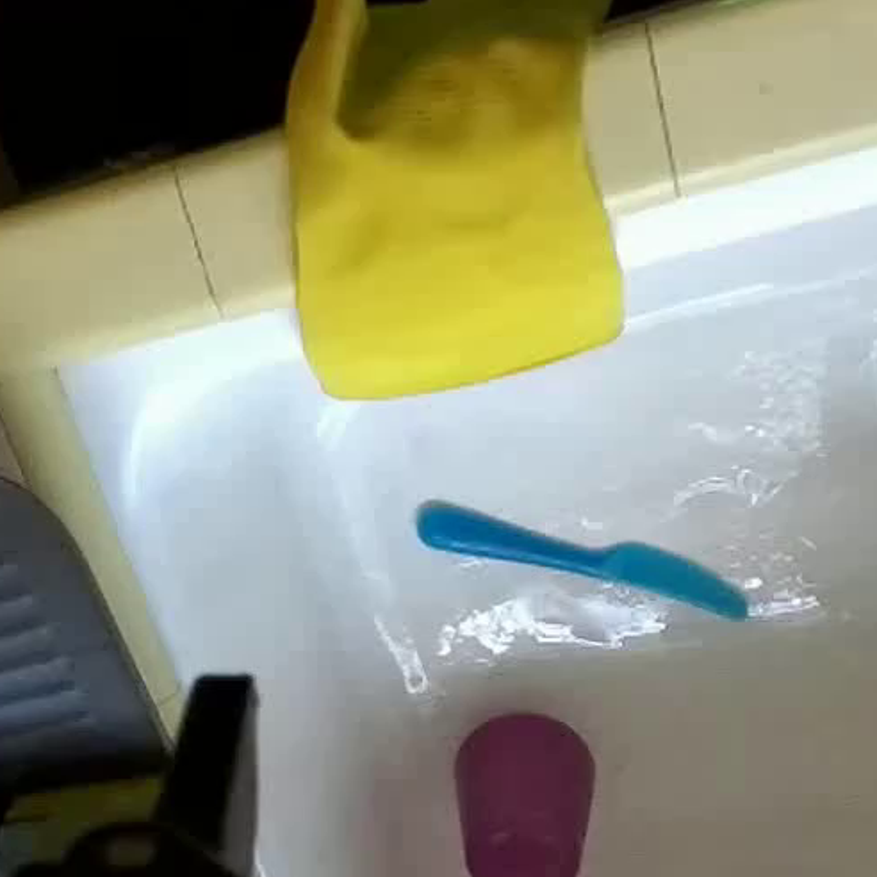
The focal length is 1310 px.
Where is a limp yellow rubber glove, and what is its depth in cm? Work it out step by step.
Position in the image: (460, 278)
Edges: (290, 169), (588, 161)
Apparent size = √((588 − 290)² + (169 − 161)²) = 298 px
Actual size ≈ 9.3 cm
Distance from the camera = focal length × actual size / apparent size = 1310 × 9.3 / 298 = 40.9 cm
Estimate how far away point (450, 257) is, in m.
0.429
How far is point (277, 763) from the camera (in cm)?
60.1
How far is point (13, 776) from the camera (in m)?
0.491
